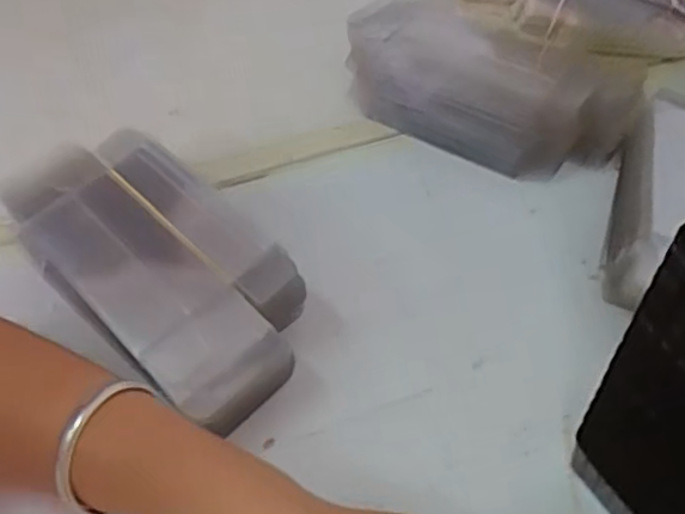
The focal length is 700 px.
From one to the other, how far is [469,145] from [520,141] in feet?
0.12

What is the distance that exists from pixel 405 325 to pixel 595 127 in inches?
7.44

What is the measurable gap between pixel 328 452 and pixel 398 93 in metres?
0.26

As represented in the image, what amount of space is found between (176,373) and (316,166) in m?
0.19

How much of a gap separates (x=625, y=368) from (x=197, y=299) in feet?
0.64

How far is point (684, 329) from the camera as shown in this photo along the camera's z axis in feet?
0.71

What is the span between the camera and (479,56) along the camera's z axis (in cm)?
48.2

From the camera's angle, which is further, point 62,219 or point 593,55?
point 593,55

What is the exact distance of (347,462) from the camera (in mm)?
336

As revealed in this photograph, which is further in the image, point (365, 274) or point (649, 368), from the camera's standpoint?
point (365, 274)

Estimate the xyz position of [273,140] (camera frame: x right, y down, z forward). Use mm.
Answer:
(-49, -83, 495)

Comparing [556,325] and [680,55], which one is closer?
[556,325]

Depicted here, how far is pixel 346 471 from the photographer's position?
33.4 centimetres

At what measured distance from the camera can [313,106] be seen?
20.04 inches

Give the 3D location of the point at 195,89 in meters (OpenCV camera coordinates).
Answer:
(-0.112, -0.128, 0.531)

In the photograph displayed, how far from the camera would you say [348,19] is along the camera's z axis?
52.5cm

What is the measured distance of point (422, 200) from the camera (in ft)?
1.46

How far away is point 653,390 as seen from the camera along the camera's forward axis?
0.24 m

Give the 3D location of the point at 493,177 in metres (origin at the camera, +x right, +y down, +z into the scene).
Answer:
(0.099, -0.052, 0.461)

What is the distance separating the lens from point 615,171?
458mm

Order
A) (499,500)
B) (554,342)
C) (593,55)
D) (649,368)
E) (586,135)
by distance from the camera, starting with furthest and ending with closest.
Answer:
(593,55) > (586,135) > (554,342) > (499,500) > (649,368)

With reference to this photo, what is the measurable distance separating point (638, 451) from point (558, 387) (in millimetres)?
90

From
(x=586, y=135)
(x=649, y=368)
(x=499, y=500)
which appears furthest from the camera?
(x=586, y=135)
